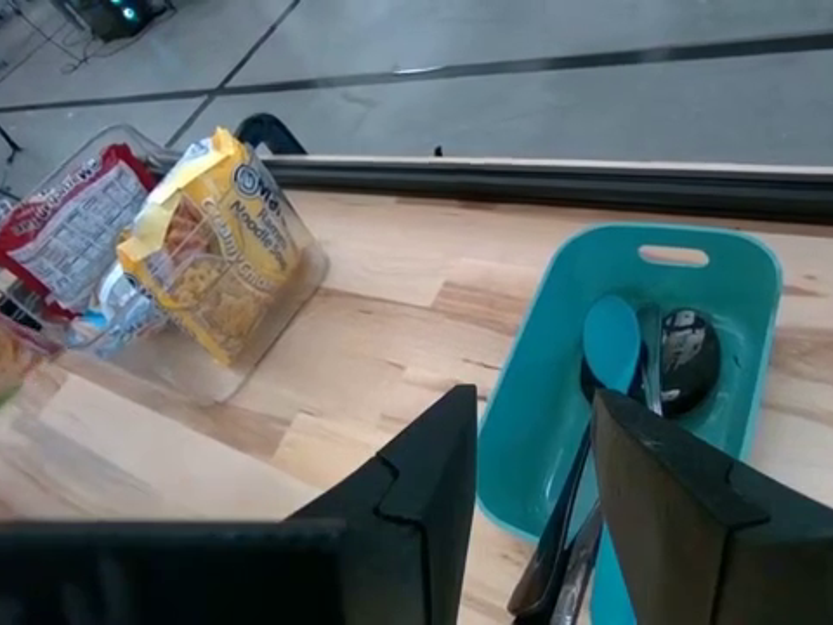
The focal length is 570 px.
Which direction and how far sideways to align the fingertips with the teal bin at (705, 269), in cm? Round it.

10 right

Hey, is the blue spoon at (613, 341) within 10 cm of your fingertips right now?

no

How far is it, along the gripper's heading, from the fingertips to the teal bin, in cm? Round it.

17

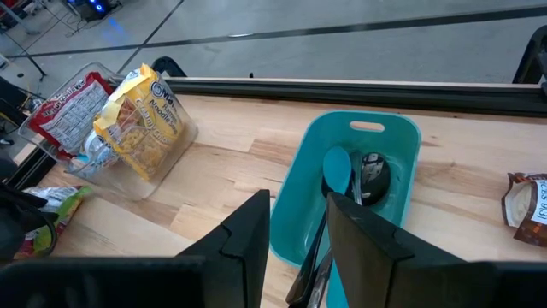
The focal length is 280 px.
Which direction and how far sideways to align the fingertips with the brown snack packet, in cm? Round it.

18 right

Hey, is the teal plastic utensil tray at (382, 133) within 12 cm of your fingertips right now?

no

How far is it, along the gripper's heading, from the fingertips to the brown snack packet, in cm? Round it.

9

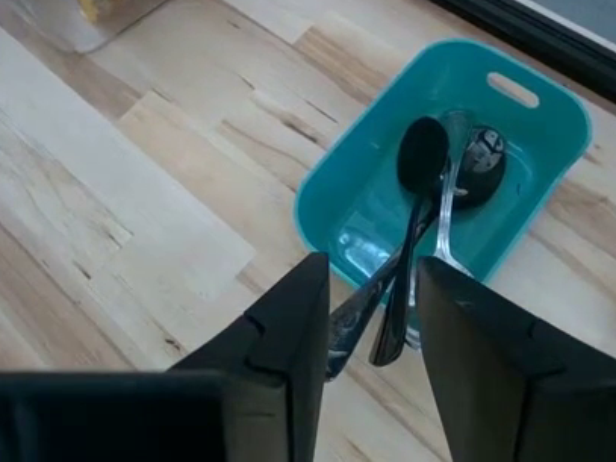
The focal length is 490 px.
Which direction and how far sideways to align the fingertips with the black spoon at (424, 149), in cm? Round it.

5 right

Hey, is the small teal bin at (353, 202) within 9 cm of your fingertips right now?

no

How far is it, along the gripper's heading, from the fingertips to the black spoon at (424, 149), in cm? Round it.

19

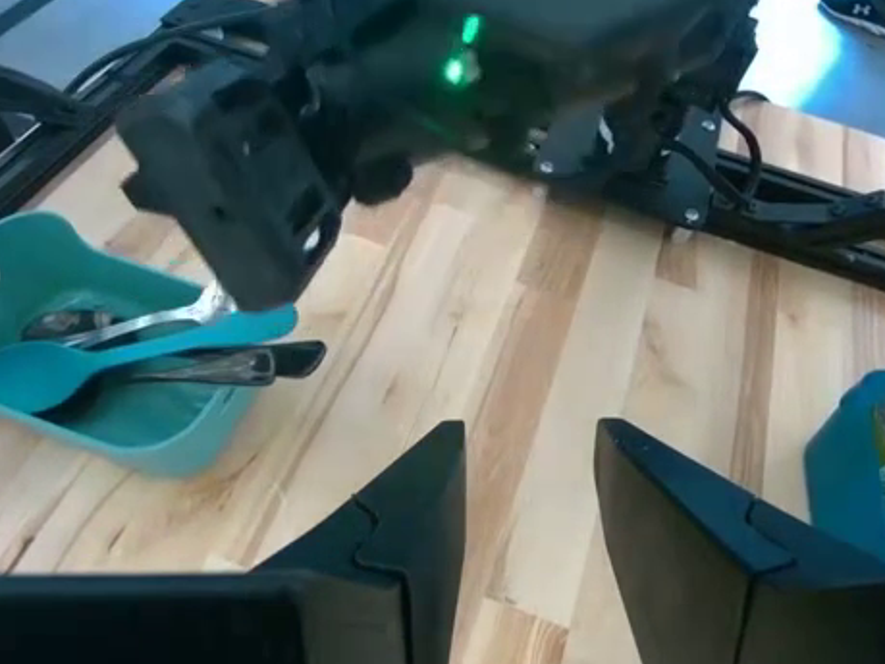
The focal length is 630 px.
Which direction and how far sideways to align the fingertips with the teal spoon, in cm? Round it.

24 left

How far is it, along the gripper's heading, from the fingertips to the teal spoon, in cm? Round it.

19

